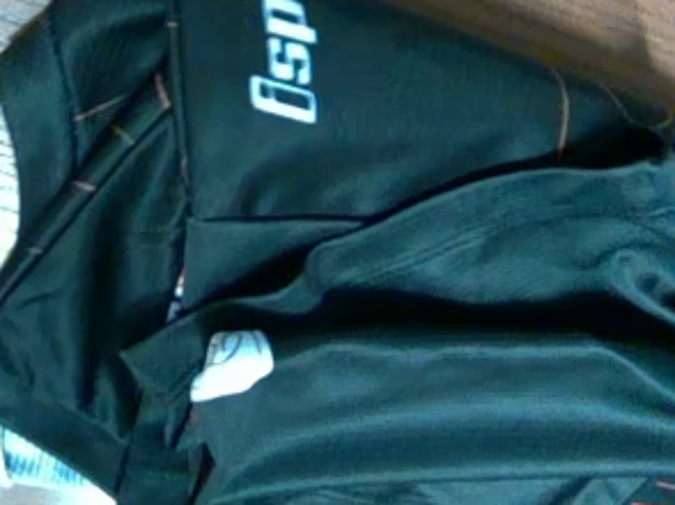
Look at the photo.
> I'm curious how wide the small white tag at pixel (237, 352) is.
About 1.8 cm
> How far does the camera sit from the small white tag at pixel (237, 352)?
About 18.7 cm
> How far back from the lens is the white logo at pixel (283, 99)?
About 16.2 cm
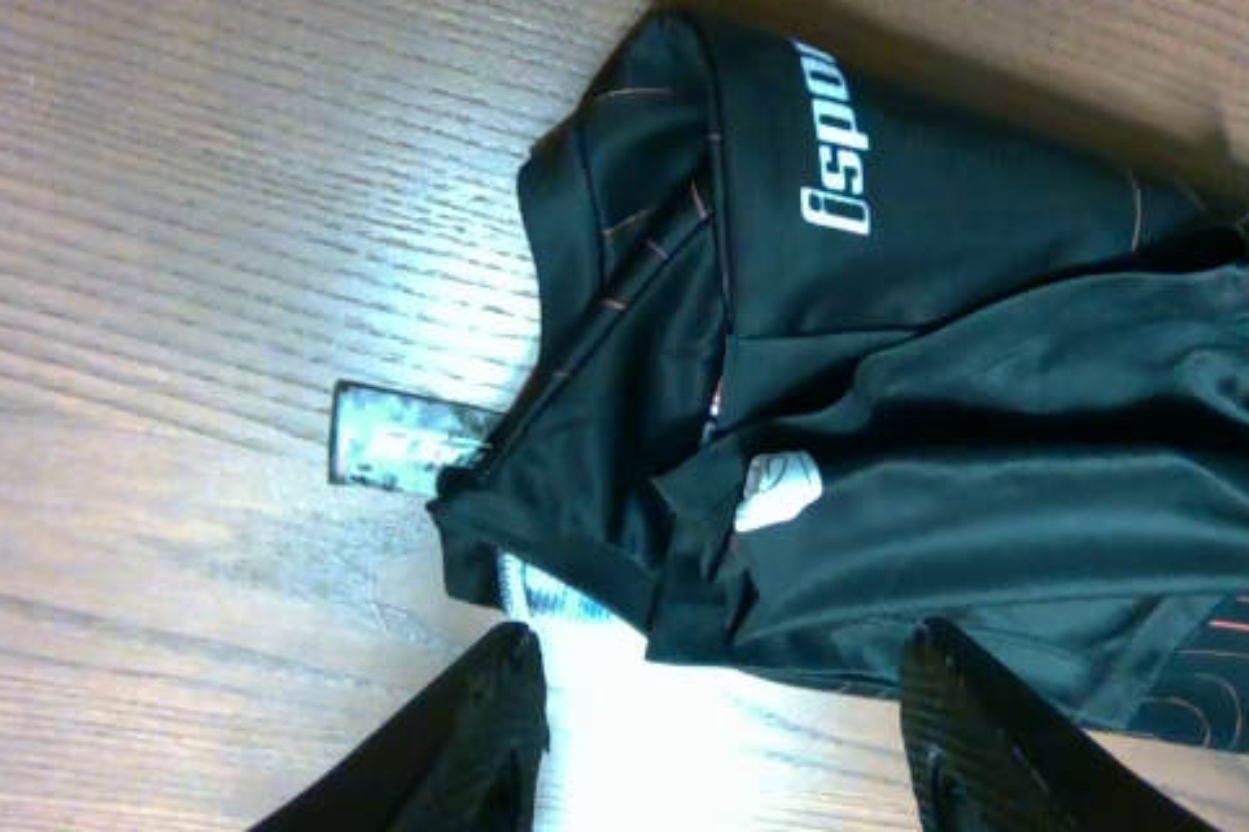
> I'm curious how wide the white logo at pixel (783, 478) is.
About 1.8 cm
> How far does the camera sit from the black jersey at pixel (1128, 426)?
About 20.7 cm
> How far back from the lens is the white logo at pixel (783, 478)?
About 19.5 cm
